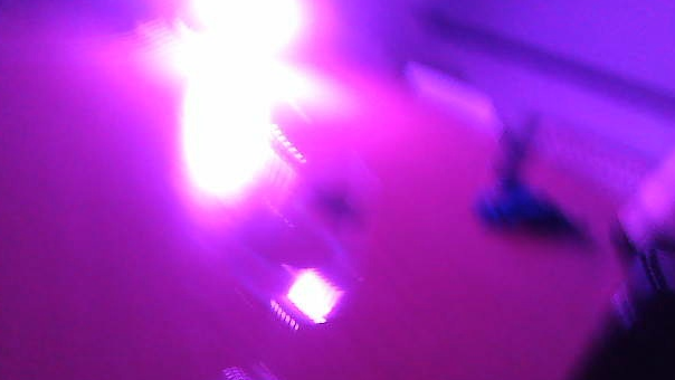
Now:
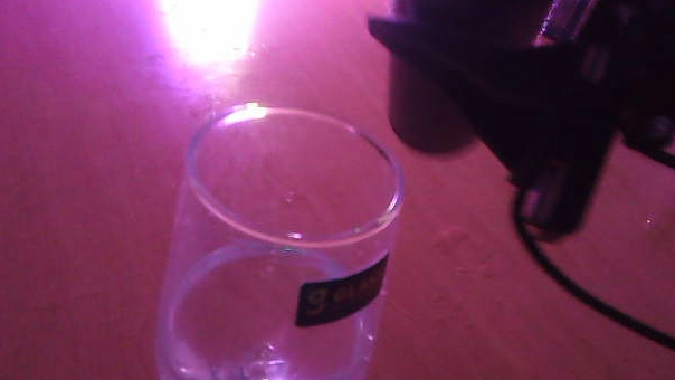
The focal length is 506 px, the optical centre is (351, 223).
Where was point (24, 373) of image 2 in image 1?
[124, 349]
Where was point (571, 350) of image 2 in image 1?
[513, 376]
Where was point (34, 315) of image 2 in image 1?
[130, 318]
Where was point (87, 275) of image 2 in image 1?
[166, 299]
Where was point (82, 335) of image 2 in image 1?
[163, 332]
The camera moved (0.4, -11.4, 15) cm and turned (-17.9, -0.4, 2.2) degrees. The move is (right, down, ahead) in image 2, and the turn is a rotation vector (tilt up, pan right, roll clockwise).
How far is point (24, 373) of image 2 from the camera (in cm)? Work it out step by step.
Same point in image 1: (124, 349)
Lens distortion: small
With the camera's turn undone = (124, 349) rotated by (17.9, 0.4, -2.2) degrees = (137, 196)
Parallax in y = 196 - 373 = -177 px
Pixels from centre = 196 - 223 = -27 px
Depth = (focal length * move down - pixels from centre * move ahead) / parallax = (506 * (-11.4) - (-27) * 15) / (-177) = (-5768.4 - (-405)) / (-177) = -5363.4 / (-177) = 30.3 cm
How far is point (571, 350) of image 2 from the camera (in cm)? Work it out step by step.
Same point in image 1: (513, 376)
Lens distortion: small
With the camera's turn undone = (513, 376) rotated by (17.9, 0.4, -2.2) degrees = (513, 208)
Parallax in y = 208 - 350 = -142 px
Pixels from centre = 208 - 223 = -15 px
Depth = (focal length * move down - pixels from centre * move ahead) / parallax = (506 * (-11.4) - (-15) * 15) / (-142) = (-5768.4 - (-225)) / (-142) = -5543.4 / (-142) = 39.0 cm
